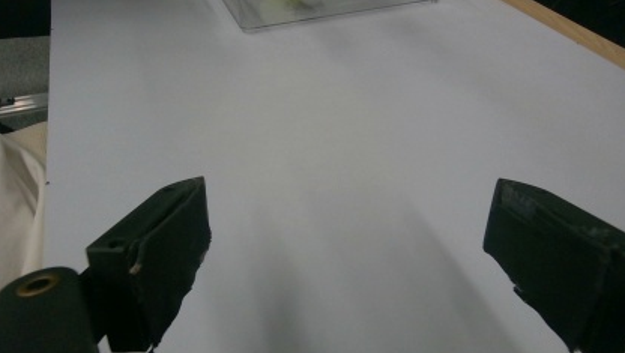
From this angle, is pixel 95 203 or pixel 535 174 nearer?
pixel 95 203

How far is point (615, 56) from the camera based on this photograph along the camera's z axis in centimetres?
37.7

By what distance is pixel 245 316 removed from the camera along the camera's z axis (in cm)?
16.2

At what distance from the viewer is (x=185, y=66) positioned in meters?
0.287

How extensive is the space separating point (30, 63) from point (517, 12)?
1.584 metres

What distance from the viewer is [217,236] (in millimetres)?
187

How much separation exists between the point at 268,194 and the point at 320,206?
0.112 ft

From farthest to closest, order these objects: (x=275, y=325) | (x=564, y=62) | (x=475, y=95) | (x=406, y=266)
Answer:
(x=564, y=62)
(x=475, y=95)
(x=406, y=266)
(x=275, y=325)

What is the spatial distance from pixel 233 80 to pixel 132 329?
24.4 cm

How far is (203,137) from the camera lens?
23.5 centimetres

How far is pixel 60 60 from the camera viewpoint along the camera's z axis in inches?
11.35

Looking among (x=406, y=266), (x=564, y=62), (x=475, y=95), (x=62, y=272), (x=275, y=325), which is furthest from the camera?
(x=564, y=62)

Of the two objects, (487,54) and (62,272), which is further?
(487,54)

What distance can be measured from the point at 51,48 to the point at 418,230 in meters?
0.354

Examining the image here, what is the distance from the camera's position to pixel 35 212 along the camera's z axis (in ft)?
0.754

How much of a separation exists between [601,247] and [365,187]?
0.507 ft

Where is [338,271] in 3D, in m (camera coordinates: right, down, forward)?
(0.014, 0.052, 0.177)

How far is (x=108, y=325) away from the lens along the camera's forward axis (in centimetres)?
6.3

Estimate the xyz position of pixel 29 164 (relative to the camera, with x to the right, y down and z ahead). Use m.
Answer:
(-0.228, -0.010, 0.260)

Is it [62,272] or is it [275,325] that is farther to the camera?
[275,325]

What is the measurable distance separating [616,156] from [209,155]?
299 millimetres

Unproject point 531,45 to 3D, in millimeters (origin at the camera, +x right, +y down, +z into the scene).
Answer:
(229, -137, 339)

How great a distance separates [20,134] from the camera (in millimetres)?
303
